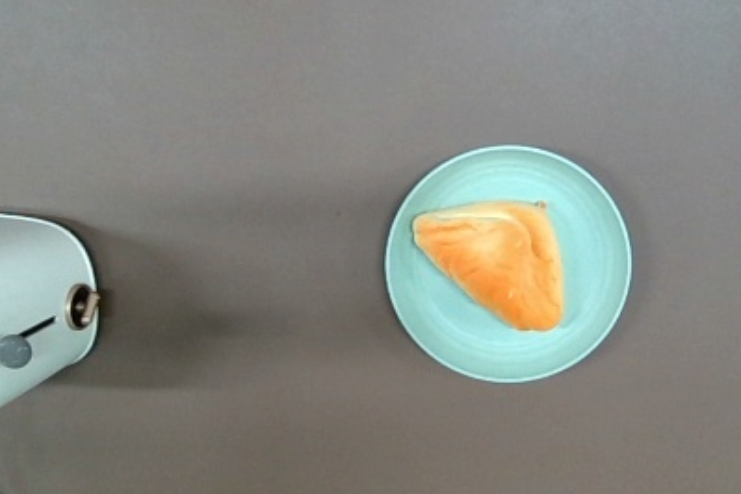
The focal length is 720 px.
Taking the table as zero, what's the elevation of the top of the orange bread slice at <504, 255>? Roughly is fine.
It reaches 5 centimeters.
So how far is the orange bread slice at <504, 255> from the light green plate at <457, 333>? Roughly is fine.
9 centimeters or so.
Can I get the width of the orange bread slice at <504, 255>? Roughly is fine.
I'd put it at 10 centimeters.
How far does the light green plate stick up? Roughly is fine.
It stands 2 centimeters high.
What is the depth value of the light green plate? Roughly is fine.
Approximately 62 centimeters.
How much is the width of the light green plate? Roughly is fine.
Best guess: 20 centimeters.
